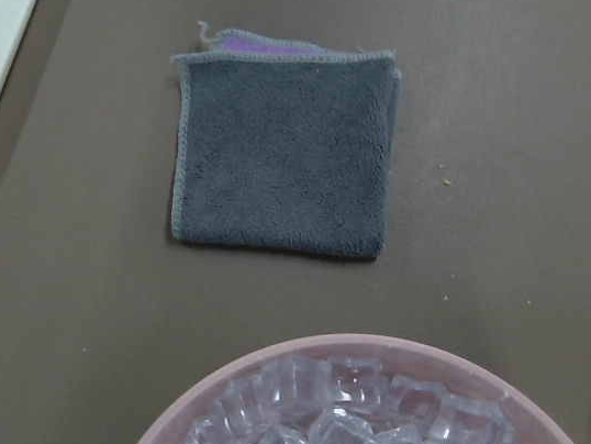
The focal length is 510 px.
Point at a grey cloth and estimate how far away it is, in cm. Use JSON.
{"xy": [285, 135], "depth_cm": 30.0}
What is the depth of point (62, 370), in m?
0.29
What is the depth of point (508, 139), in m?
0.30
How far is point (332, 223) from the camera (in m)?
0.29
